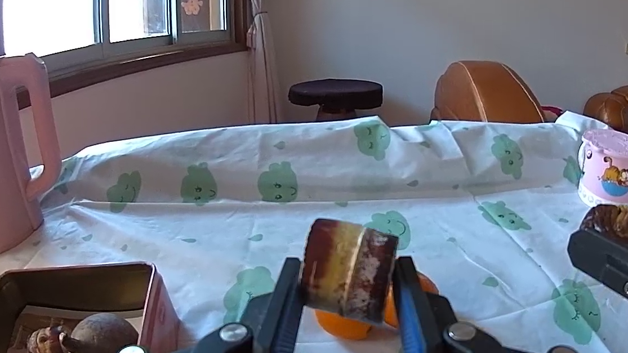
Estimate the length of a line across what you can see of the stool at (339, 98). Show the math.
Physical size ≈ 56.4 cm
Endpoints: (289, 101), (382, 96)
Size in pixels = √((382 − 289)² + (101 − 96)²) = 93 px
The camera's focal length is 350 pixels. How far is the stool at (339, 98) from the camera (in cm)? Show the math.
Distance = focal length × physical size / size in pixels = 350 × 56.4 / 93 = 212.3 cm
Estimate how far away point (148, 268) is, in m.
0.191
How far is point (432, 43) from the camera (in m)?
2.265
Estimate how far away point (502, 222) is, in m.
0.323
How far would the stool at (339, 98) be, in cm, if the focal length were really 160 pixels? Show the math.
Distance = focal length × physical size / size in pixels = 160 × 56.4 / 93 = 97.0 cm
